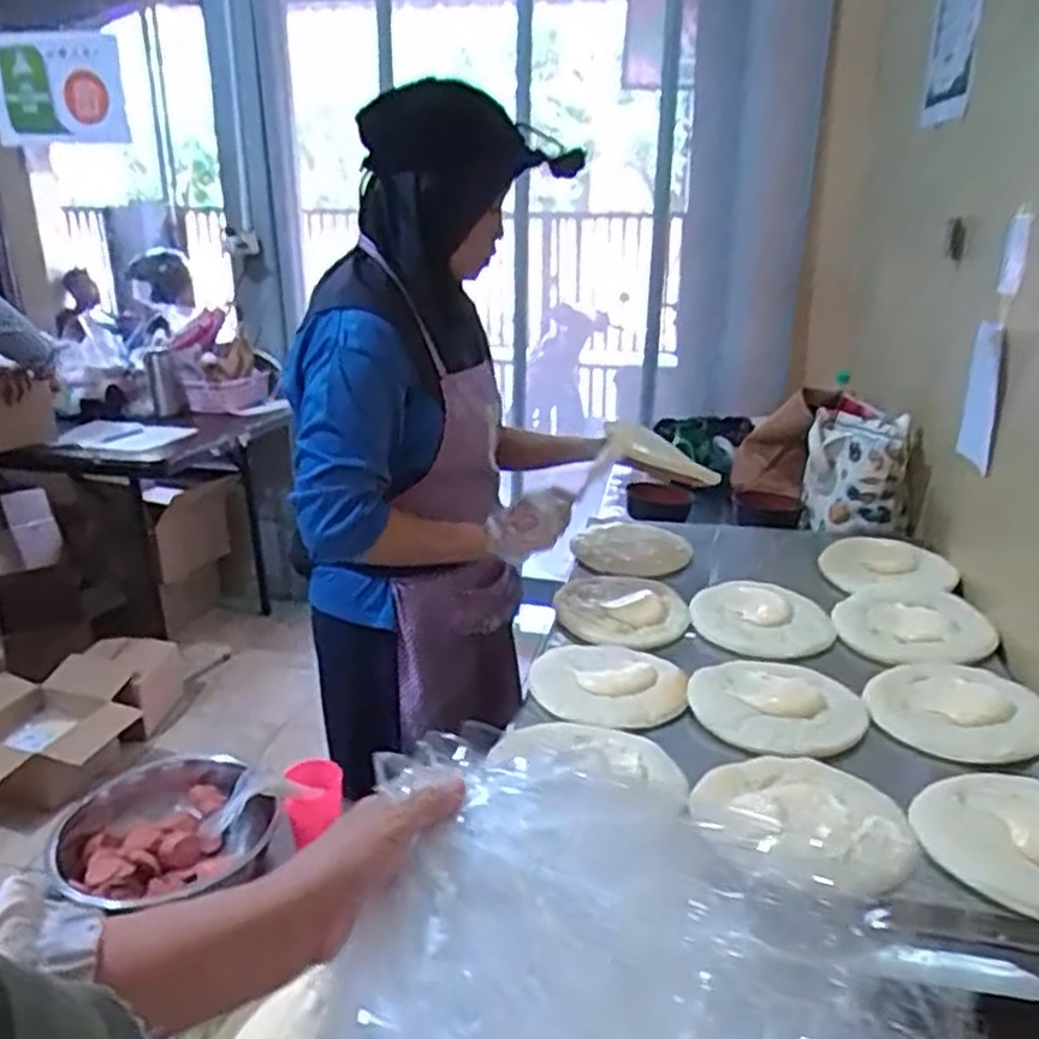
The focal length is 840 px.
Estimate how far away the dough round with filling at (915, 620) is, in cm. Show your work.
Edge pixels: (834, 625), (993, 625)
Actual span: about 23.2 cm
Apparent span = 993 - 834 = 159 px
Distance = focal length * actual span / apparent span = 840 * 23.2 / 159 = 122.6 cm
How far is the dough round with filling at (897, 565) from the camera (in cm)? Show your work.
Edge pixels: (818, 569), (954, 567)
Actual span: about 22.9 cm
Apparent span = sqrt((954 - 818)^2 + (569 - 567)^2) = 136 px
Distance = focal length * actual span / apparent span = 840 * 22.9 / 136 = 141.4 cm
